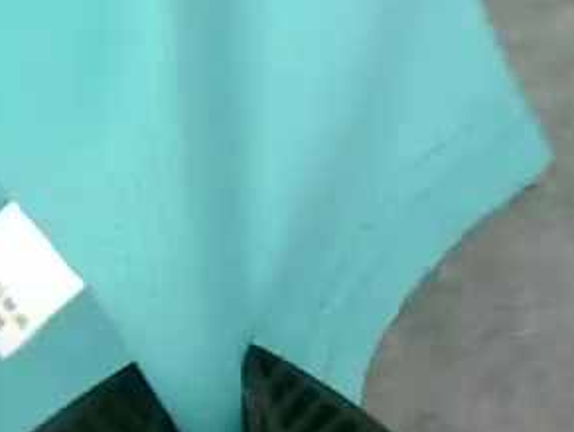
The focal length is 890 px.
- range to the spot at 464,50: 193 millimeters
- depth at the spot at 500,208: 219 millimeters
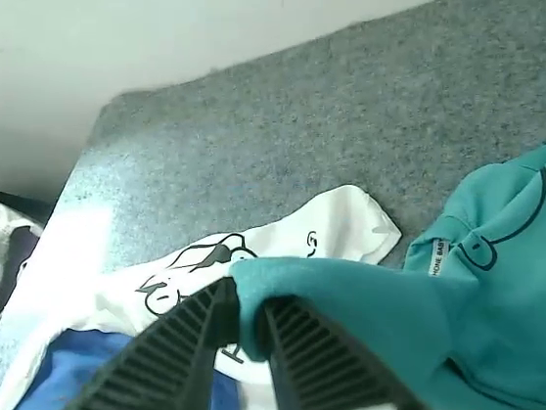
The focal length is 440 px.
- range to the white shirt at 278,246: 341 millimeters
- depth at the spot at 341,131: 402 millimeters
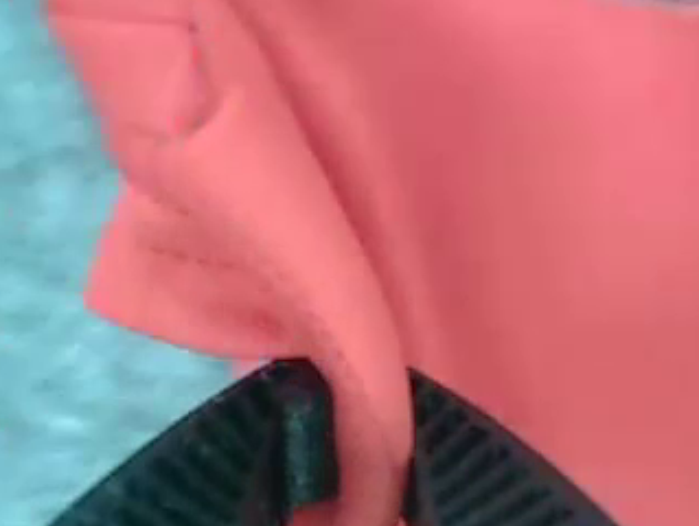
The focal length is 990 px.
- range to the spot at 459,134: 143 millimeters
- depth at the spot at 44,53: 150 millimeters
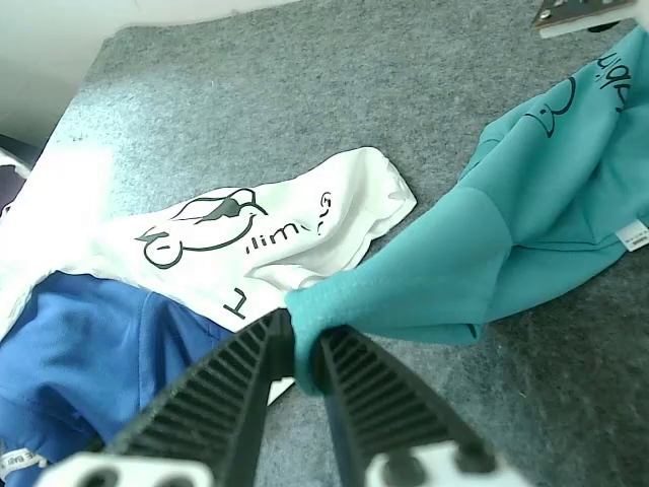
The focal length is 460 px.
- range to the spot at 440,194: 321 millimeters
- depth at the spot at 577,56: 343 millimeters
